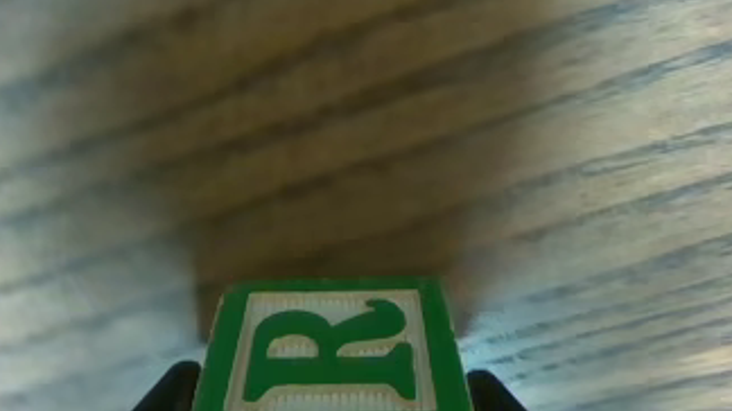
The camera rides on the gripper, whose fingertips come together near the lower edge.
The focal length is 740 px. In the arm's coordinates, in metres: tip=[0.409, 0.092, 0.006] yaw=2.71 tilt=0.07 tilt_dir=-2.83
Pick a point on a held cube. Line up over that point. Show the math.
Held cube: pixel (324, 378)
Spot straight below the gripper: (351, 406)
Gap right in the image ≈ -0.003 m
Gap up in the image ≈ 0.013 m
Image right, in the arm's axes = (cos(yaw), sin(yaw)) = (cos(2.71), sin(2.71)) = (-0.908, 0.418)
Image up, in the arm's axes = (-sin(yaw), cos(yaw)) = (-0.418, -0.908)
Move = gap right · image right + gap up · image up = -0.003 · (-0.908, 0.418) + 0.013 · (-0.418, -0.908) = (-0.003, -0.013) m
Goal = tip + move = (0.409, 0.092) + (-0.003, -0.013) = (0.406, 0.079) m
Distance to move = √((-0.003)² + (-0.013)²) = 0.013 m
Lined up before the move (within 0.02 m)? 0.013 < 0.02, so yes
